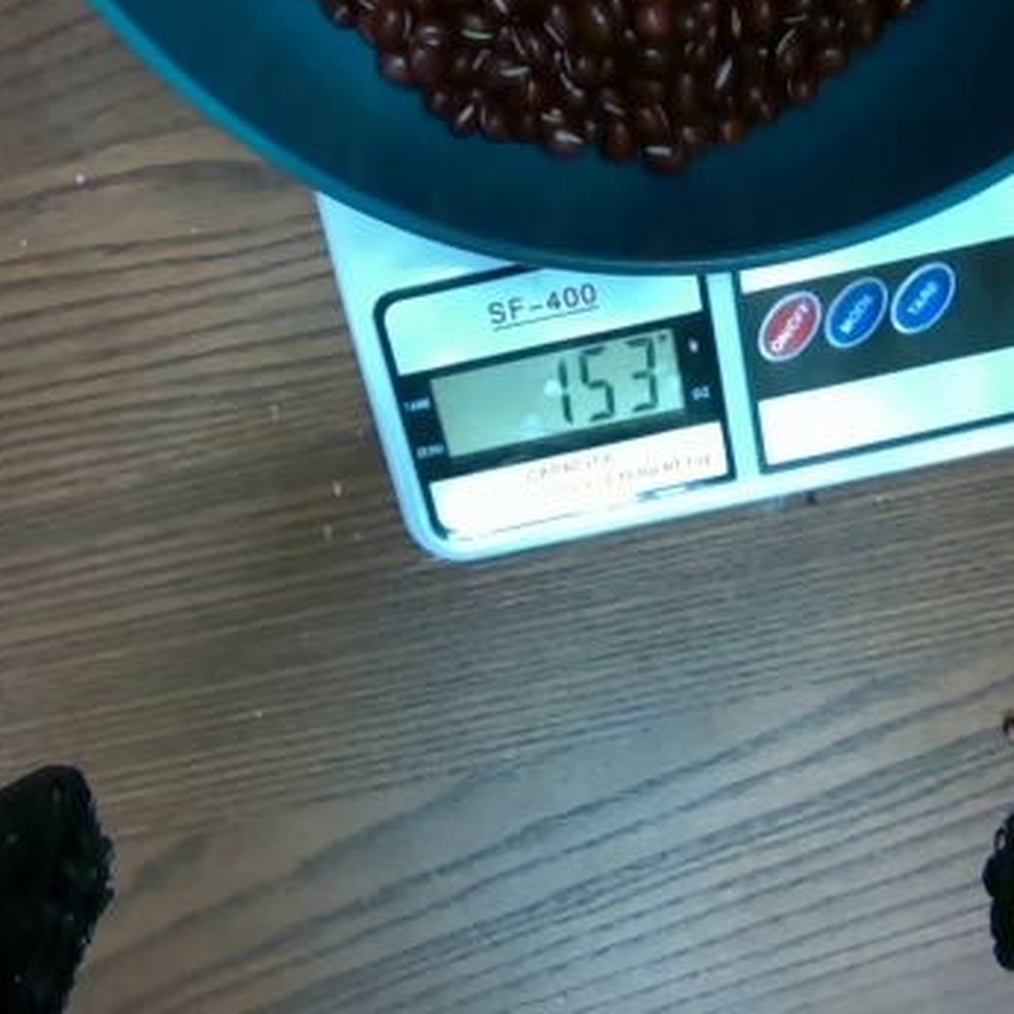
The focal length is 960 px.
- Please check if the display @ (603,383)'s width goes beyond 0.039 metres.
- nope
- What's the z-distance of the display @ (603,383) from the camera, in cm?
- 20.5 centimetres
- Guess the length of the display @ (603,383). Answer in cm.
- 5.2 centimetres
